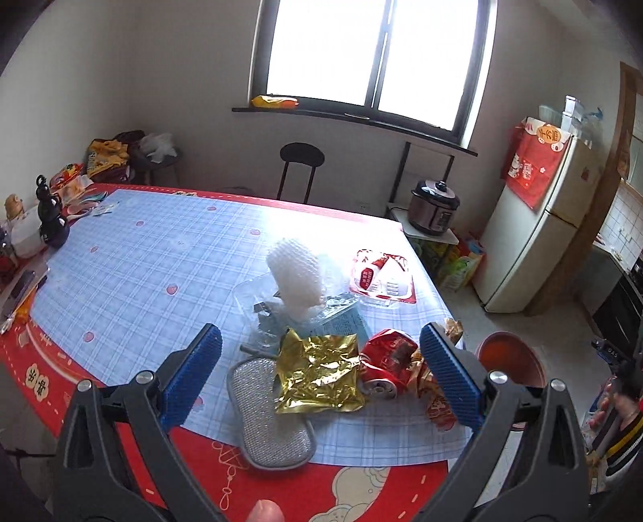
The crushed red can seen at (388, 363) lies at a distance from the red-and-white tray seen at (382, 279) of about 0.183 metres.
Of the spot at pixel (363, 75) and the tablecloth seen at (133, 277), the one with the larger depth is the spot at pixel (363, 75).
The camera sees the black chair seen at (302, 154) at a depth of 1.205 metres.
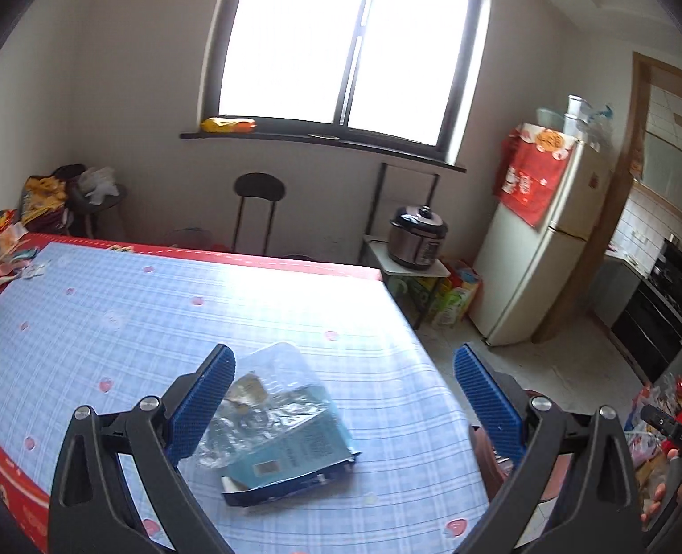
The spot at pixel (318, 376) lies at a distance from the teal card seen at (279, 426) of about 0.123 metres.
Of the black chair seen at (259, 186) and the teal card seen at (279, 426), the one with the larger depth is the black chair.
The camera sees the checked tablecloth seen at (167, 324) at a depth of 0.420 metres.
